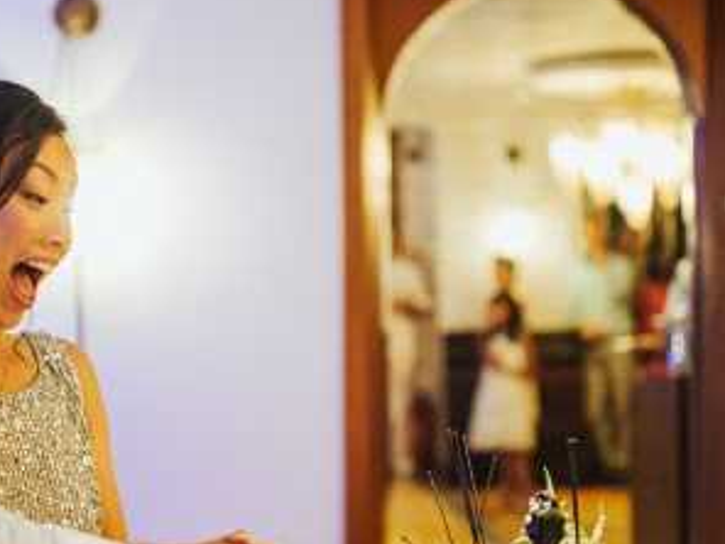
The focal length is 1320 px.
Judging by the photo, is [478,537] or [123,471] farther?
[123,471]

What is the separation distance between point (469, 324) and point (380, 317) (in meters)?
6.38

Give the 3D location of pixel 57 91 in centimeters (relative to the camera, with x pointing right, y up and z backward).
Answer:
(-94, 56, -402)

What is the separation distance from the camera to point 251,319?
4121 mm

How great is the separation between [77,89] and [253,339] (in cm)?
95

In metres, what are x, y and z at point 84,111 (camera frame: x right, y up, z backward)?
(-0.86, 0.50, -4.04)

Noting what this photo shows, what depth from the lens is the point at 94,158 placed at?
3.97m

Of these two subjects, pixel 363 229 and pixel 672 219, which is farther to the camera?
pixel 672 219

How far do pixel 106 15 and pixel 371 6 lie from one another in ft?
3.02

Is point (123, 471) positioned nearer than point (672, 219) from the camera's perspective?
Yes

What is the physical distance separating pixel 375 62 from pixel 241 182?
2.24 feet

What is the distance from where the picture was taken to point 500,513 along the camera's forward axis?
27.7 ft

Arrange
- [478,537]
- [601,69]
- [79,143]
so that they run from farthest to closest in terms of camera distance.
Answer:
1. [601,69]
2. [79,143]
3. [478,537]

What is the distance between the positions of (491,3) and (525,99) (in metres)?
3.94

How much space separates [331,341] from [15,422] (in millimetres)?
2575

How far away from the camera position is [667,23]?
4628 mm

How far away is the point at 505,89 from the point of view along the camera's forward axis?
10.2 meters

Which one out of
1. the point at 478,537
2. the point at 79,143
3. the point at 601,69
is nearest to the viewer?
the point at 478,537

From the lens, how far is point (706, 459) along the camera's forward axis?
15.0 ft

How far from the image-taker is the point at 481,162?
36.4 ft

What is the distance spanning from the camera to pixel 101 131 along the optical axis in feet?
13.3

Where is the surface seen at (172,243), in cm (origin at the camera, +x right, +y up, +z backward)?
(-59, 9, -409)

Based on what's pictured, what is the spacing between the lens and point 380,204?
14.5 feet
